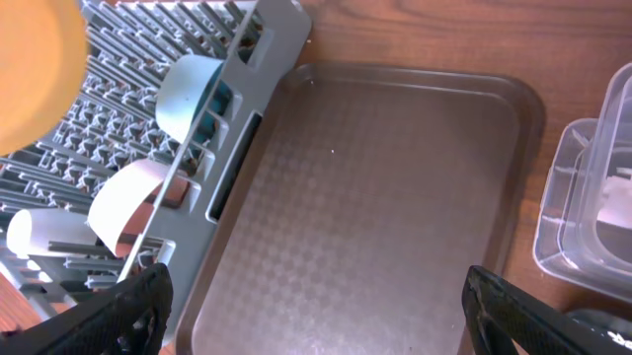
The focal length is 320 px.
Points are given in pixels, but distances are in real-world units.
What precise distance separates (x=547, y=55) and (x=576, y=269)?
20.4cm

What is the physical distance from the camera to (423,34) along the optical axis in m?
0.378

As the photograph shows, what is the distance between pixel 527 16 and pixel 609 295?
0.273m

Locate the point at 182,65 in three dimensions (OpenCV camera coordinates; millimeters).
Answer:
(-144, -121, 350)

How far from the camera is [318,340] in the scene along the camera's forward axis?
31.5cm

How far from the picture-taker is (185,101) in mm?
342

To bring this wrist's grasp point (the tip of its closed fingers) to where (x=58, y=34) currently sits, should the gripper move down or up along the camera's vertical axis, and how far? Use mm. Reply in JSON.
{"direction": "up", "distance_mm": 142}

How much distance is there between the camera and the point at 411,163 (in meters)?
0.332

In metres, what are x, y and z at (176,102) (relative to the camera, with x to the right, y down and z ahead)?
(-0.148, -0.080, 0.344)

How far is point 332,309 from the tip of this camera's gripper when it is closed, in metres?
0.246

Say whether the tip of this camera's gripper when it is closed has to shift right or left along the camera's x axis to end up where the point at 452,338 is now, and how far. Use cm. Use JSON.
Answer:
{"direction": "right", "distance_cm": 11.9}

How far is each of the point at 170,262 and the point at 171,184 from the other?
0.093m

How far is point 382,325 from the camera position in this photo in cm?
29.6

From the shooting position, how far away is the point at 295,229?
363 mm

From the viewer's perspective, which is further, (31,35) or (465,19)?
(465,19)

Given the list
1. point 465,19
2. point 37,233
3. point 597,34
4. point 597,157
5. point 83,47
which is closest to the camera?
point 597,157

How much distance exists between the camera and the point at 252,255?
37.6 centimetres

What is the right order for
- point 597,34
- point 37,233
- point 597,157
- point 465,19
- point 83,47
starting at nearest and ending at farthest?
1. point 597,157
2. point 83,47
3. point 597,34
4. point 465,19
5. point 37,233

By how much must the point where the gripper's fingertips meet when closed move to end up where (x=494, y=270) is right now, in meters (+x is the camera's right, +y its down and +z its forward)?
(0.156, 0.047, 0.178)

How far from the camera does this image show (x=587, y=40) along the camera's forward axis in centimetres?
30.1

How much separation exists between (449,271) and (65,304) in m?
0.440

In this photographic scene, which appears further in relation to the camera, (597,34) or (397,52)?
(397,52)

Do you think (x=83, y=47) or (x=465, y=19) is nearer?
(x=83, y=47)

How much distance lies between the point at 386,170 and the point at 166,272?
0.278 meters

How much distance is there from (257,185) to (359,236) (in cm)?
14.8

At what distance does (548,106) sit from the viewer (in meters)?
0.296

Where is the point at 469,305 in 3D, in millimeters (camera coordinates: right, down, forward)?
(45, 38, 92)
